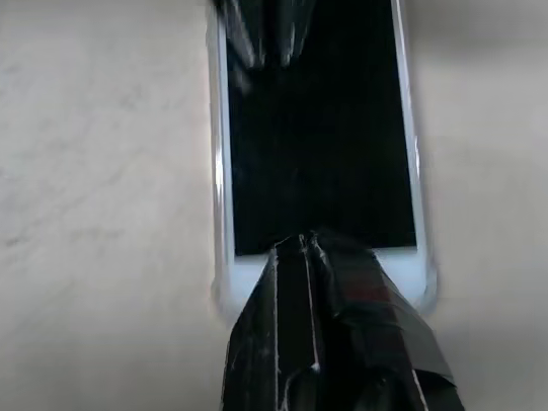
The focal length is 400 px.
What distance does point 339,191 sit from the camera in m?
0.106

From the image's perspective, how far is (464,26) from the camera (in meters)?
0.116

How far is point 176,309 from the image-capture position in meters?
0.098

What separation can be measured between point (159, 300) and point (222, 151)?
0.135ft

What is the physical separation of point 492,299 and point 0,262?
126 millimetres

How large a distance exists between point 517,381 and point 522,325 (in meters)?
0.014

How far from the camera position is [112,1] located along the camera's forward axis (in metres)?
0.110

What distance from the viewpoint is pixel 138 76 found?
10.7 cm

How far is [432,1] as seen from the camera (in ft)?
0.382

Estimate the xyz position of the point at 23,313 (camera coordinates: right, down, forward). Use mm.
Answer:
(-61, 26, 95)

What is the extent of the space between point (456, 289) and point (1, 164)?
12.2cm

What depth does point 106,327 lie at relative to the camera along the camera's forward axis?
0.096 meters

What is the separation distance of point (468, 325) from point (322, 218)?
0.047 meters

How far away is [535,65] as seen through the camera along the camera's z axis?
0.379 feet

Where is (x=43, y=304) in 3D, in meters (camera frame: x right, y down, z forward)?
(-0.057, 0.024, 0.096)

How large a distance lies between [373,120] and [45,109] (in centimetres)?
8.7

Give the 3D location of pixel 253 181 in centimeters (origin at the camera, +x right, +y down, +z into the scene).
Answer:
(-0.5, -0.6, 10.4)

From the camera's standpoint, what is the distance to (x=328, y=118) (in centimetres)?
10.8
